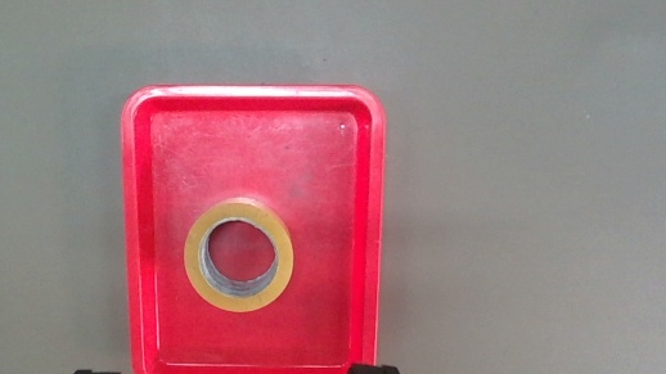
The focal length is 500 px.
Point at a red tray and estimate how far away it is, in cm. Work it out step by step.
Pixel: (278, 166)
Opposite edges: (126, 242), (379, 242)
Size in the image = 379 - 126 = 253 px
True size ≈ 26.5 cm
Depth = focal length · true size / size in the image = 500 · 26.5 / 253 = 52.4 cm
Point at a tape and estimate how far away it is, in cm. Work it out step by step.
Pixel: (237, 296)
Opposite edges: (238, 198), (238, 311)
Size in the image = 311 - 198 = 113 px
True size ≈ 11.6 cm
Depth = focal length · true size / size in the image = 500 · 11.6 / 113 = 51.3 cm
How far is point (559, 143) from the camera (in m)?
0.522
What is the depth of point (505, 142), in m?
0.524
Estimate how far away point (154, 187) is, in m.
0.540
